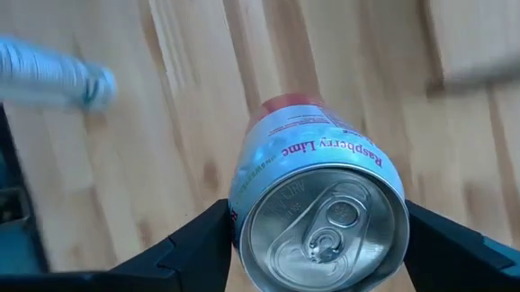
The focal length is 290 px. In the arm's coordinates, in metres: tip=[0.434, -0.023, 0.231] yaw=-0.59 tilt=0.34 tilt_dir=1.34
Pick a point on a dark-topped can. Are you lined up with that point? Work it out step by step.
Dark-topped can: at (318, 206)
Spot straight below the gripper: (322, 212)
Error right in the image ≈ 0.000 m
Error up in the image ≈ 0.007 m
Image right, in the arm's axes = (cos(yaw), sin(yaw)) = (cos(-0.59), sin(-0.59)) = (0.831, -0.556)
Image up, in the arm's axes = (-sin(yaw), cos(yaw)) = (0.556, 0.831)
Move = error right × image right + error up × image up = 0.000 × (0.831, -0.556) + 0.007 × (0.556, 0.831) = (0.004, 0.006) m
New position = tip + move = (0.434, -0.023) + (0.004, 0.006) = (0.438, -0.017) m
Distance to move = √(0.004² + 0.006²) = 0.007 m
Lined up (within 0.02 m)? 0.007 < 0.02, so yes
